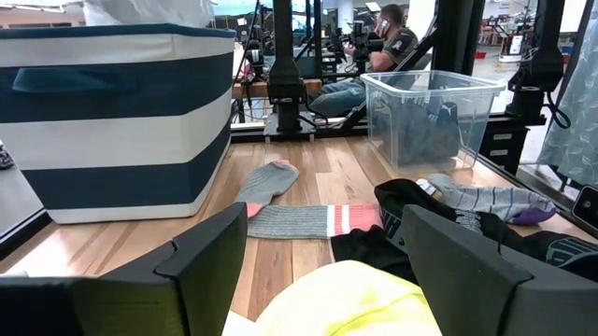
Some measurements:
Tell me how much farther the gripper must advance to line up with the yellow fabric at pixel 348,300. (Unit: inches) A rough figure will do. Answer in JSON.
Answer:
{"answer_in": 3}
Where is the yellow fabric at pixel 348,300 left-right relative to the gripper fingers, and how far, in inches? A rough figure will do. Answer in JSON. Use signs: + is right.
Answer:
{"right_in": 1}
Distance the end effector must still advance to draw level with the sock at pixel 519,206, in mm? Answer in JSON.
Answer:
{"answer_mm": 268}
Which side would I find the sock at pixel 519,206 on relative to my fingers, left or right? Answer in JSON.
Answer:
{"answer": "right"}
